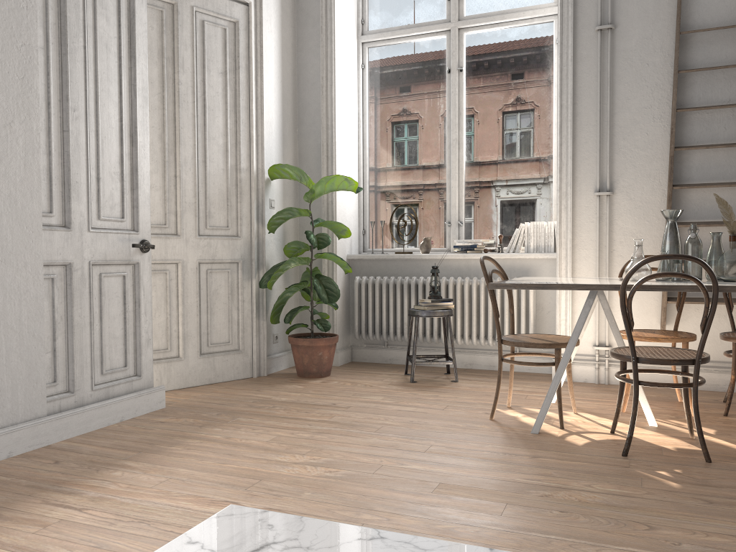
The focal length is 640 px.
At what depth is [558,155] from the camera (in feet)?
15.2

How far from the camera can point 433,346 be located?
17.5 feet

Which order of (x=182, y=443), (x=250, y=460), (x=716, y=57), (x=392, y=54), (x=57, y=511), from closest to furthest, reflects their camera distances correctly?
1. (x=57, y=511)
2. (x=250, y=460)
3. (x=182, y=443)
4. (x=716, y=57)
5. (x=392, y=54)

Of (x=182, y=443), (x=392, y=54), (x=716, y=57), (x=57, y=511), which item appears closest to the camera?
(x=57, y=511)

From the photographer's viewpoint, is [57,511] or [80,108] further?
[80,108]

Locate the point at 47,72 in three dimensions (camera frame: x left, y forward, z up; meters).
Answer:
(1.60, 3.18, 1.04)

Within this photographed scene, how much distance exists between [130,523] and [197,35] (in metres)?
3.48

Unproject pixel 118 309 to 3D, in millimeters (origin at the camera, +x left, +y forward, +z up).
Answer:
(1422, 3639, -159)

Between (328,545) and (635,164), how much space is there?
4.05m

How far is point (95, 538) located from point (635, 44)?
4380 millimetres

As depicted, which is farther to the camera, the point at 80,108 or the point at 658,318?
the point at 658,318

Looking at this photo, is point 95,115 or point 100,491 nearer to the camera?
point 100,491

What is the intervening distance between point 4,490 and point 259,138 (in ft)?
10.2

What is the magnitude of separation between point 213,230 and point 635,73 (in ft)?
10.4

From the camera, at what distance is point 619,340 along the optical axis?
11.3 ft

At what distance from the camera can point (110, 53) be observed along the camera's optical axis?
356 cm

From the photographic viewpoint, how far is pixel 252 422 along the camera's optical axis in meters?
3.54

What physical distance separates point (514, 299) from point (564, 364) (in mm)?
1709

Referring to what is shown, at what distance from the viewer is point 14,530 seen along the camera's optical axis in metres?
2.14

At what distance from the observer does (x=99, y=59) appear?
3.49 m

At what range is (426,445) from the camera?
10.1 feet

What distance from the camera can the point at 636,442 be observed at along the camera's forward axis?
3.12 meters

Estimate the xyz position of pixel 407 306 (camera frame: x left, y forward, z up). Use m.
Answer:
(-0.33, 5.28, -0.21)
